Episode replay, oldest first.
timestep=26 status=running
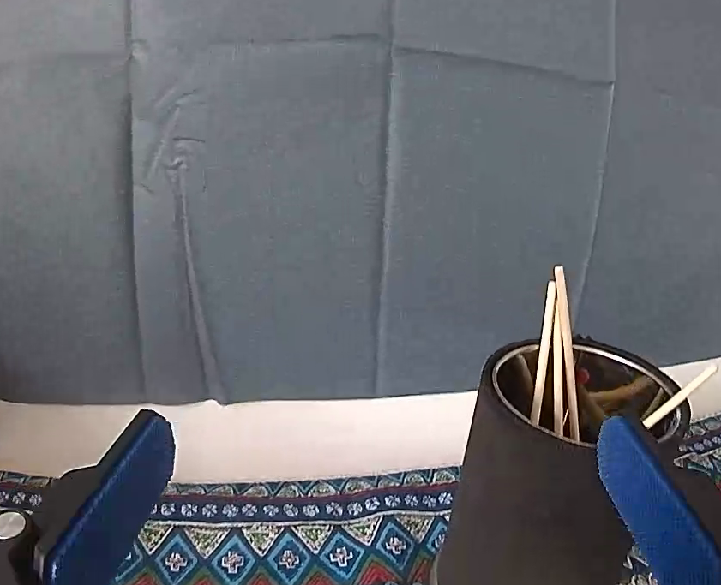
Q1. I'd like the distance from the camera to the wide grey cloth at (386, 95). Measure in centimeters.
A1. Approximately 38.1 cm.

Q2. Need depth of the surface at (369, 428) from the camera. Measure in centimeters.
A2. Estimated at 48.9 cm.

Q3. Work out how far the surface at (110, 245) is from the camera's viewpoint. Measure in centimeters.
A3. About 39.2 cm from the camera.

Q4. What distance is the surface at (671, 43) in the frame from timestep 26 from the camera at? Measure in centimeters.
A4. Around 40.2 cm.

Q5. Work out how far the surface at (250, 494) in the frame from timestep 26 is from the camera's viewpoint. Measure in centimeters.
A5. Roughly 36.2 cm.

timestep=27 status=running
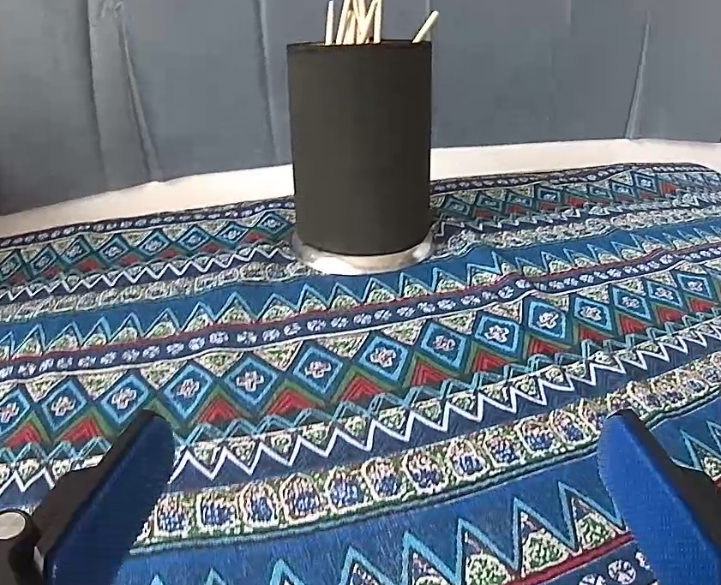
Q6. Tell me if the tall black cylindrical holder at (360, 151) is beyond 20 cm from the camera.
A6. yes

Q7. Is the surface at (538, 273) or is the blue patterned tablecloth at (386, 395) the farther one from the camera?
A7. My answer is the surface at (538, 273).

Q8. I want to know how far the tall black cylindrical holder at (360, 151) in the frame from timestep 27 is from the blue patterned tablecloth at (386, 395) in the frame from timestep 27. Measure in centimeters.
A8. Around 17.2 cm, point to point.

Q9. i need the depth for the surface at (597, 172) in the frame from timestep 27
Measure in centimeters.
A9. 58.1 cm, roughly.

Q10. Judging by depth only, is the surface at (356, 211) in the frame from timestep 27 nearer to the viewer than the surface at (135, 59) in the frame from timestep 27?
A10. yes

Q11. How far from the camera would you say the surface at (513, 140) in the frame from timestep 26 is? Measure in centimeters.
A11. Looks like 41.2 cm.

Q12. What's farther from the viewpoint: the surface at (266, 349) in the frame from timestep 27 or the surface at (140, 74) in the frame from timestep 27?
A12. The surface at (140, 74) in the frame from timestep 27 is farther.

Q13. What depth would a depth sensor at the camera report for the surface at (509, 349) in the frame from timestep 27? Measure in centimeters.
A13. It's roughly 29.8 cm from the lens.

